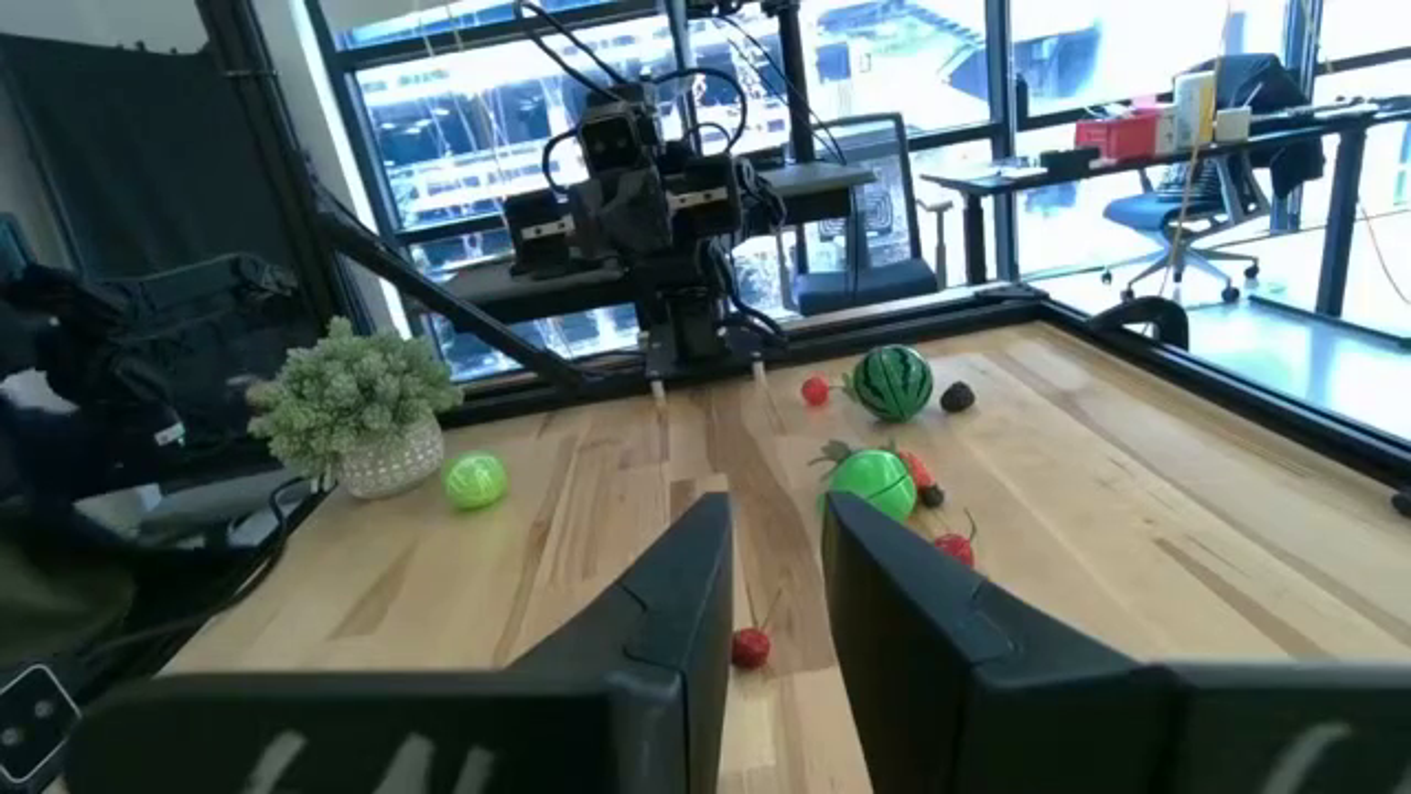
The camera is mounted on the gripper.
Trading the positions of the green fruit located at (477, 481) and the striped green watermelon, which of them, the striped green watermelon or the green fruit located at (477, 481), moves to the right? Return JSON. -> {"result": "the green fruit"}
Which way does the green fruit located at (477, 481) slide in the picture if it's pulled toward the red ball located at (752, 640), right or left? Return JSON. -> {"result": "right"}
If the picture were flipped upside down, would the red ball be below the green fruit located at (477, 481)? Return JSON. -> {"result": "no"}
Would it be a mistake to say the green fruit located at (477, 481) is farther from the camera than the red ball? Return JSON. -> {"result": "no"}
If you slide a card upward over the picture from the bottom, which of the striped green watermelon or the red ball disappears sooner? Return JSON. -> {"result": "the red ball"}
